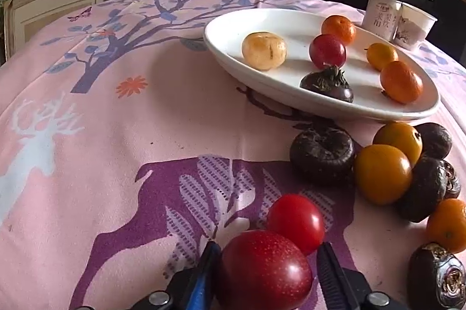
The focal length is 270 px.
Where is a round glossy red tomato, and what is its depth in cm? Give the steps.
Pixel: (294, 216)
Edge pixels: (273, 204), (323, 238)
Size in pixels = √((323 − 273)² + (238 − 204)²) = 60 px
Real size ≈ 2.9 cm
Distance from the camera = focal length × real size ÷ size in pixels = 270 × 2.9 ÷ 60 = 13.1 cm
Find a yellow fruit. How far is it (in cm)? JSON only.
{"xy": [382, 168], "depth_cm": 14.4}
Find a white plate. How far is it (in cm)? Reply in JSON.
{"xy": [224, 34], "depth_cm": 25.3}
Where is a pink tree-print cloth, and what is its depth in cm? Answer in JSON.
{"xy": [110, 150], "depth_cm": 15.9}
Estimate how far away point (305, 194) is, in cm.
16.1
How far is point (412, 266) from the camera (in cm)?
12.5
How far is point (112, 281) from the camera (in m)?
0.11
